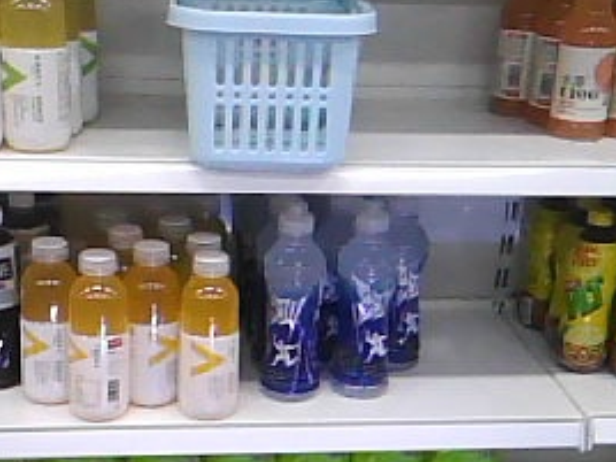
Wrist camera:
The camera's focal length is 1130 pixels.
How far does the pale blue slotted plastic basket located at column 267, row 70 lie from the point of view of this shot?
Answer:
Looks like 1.08 metres.
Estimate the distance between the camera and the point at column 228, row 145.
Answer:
It's 1.11 metres away.
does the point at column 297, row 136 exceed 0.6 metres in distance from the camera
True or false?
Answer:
true
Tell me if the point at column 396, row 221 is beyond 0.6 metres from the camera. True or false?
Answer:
true
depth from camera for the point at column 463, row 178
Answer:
1.18 metres from the camera.
